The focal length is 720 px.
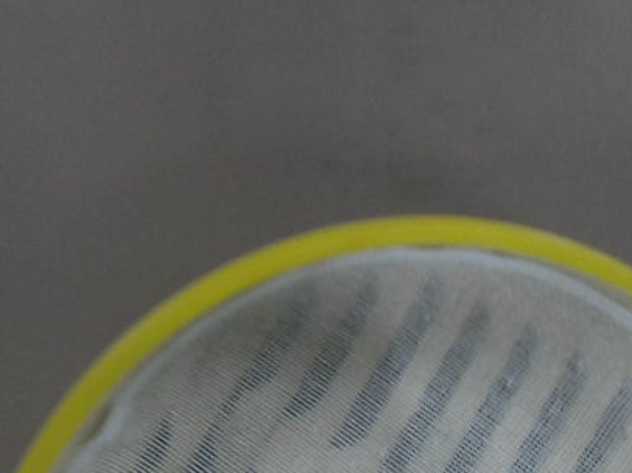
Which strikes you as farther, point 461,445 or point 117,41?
point 117,41

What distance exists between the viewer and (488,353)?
0.204 m

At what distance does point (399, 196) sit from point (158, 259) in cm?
8.1

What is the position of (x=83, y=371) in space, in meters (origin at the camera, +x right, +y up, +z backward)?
(-0.074, -0.043, -0.230)

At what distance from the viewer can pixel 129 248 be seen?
0.770ft

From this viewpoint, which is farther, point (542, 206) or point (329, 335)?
point (542, 206)

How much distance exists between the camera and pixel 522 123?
0.240 meters

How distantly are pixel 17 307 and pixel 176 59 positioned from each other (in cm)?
9.5

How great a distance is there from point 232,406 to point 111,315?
0.185 feet

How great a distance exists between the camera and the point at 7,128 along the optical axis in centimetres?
23.9

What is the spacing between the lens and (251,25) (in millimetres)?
243

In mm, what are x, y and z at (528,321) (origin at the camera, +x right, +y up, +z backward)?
(60, -24, -201)

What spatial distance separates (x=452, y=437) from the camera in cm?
20.2

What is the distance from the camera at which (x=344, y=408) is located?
203mm

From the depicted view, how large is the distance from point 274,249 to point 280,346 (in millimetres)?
40

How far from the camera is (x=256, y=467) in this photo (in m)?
0.200

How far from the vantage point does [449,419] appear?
0.666ft

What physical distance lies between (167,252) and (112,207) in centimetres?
2.3

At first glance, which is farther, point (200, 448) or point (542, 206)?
point (542, 206)

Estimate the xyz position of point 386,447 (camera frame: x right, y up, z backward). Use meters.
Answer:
(0.020, -0.060, -0.202)

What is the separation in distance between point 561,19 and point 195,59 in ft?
0.405
